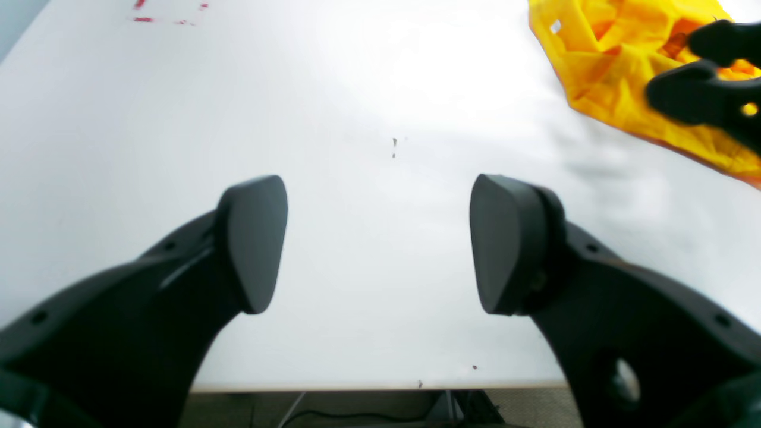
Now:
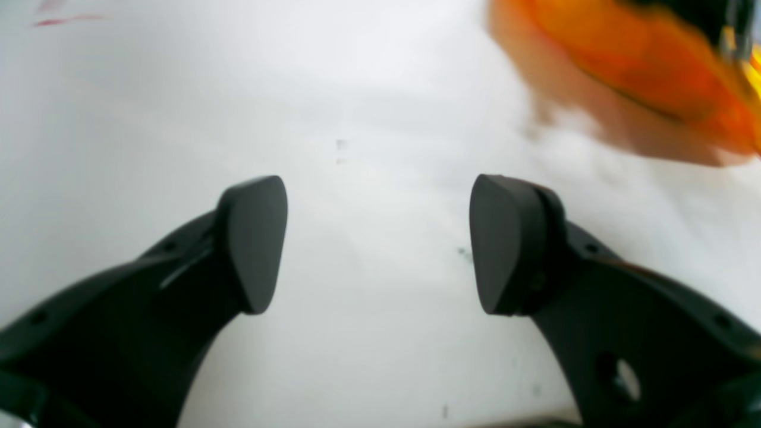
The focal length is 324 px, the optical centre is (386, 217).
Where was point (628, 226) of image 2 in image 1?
[653, 231]
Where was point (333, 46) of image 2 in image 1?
[394, 60]
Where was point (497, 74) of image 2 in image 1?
[538, 92]
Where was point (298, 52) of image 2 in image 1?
[364, 64]
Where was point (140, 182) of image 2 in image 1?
[232, 157]
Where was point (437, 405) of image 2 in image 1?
[468, 360]
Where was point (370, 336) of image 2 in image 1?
[412, 296]
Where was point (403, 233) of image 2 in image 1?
[446, 217]
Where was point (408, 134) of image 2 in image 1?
[455, 136]
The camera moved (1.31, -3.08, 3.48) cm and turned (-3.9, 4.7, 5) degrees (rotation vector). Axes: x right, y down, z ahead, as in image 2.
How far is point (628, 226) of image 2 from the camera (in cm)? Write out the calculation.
In image 1: (653, 231)
Lens distortion: small
Without the rotation = (653, 231) rotated by (3.9, -4.7, -5) degrees = (611, 188)
Disparity in y = 188 - 226 = -38 px
Pixels from centre = 188 - 217 = -29 px
Depth = (focal length * move down - pixels from centre * move ahead) / disparity = (324 * (-3.08) - (-29) * 3.48) / (-38) = (-997.92 - (-100.92)) / (-38) = -897 / (-38) = 23.6 cm
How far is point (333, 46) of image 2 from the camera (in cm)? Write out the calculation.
In image 1: (394, 60)
Lens distortion: small
Without the rotation = (394, 60) rotated by (3.9, -4.7, -5) degrees = (352, 32)
Disparity in x = 352 - 333 = 19 px
Pixels from centre = 352 - 386 = -34 px
Depth = (focal length * move right - pixels from centre * move ahead) / disparity = (324 * 1.31 - (-34) * 3.48) / 19 = (424.44 - (-118.32)) / 19 = 542.76 / 19 = 28.6 cm
